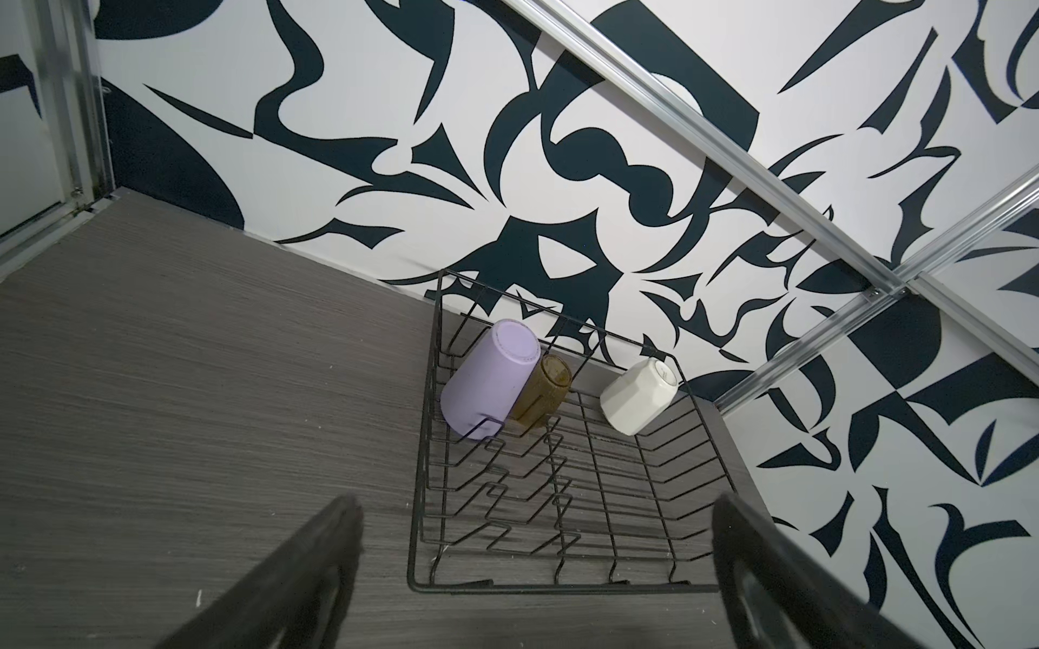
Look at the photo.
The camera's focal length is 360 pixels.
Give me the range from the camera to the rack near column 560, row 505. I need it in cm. 47.6 cm
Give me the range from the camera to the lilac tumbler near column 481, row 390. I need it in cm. 40.1 cm
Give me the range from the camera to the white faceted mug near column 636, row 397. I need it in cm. 56.5 cm
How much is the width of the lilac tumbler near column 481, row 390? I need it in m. 0.072 m
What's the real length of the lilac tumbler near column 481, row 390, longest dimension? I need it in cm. 14.8 cm
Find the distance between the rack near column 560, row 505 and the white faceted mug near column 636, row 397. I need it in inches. 7.5 in
